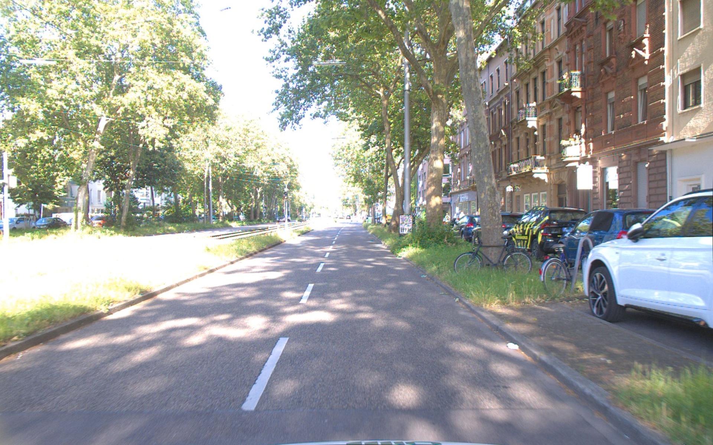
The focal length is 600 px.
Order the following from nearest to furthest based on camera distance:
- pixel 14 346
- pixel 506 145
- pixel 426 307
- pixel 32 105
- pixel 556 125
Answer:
pixel 14 346 < pixel 426 307 < pixel 32 105 < pixel 556 125 < pixel 506 145

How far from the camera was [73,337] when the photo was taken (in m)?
7.64

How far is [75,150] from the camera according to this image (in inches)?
2138

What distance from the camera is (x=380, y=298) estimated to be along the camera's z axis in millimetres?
11310

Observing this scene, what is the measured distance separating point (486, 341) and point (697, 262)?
2545mm

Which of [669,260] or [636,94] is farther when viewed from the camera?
[636,94]

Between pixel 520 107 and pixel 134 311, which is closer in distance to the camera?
pixel 134 311

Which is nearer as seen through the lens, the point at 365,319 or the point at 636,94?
the point at 365,319

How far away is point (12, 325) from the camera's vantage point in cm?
699

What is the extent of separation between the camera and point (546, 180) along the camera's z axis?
40.5 m

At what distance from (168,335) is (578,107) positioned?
108 ft

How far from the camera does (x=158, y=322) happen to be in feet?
28.5

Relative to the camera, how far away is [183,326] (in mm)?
8369

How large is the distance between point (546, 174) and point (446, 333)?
34554mm

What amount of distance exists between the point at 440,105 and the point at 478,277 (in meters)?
12.9

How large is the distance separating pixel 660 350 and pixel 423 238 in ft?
54.9

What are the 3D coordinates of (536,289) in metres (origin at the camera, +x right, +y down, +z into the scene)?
(2.96, 1.14, 10.21)

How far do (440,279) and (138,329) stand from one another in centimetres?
750

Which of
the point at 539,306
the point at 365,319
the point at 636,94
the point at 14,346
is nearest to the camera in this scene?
the point at 14,346

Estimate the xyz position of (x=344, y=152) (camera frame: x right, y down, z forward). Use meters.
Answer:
(-2.30, -8.28, 78.99)

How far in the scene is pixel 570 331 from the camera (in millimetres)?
7488

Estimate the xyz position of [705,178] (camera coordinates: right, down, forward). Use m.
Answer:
(13.11, -1.46, 22.95)

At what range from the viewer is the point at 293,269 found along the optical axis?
17334 mm
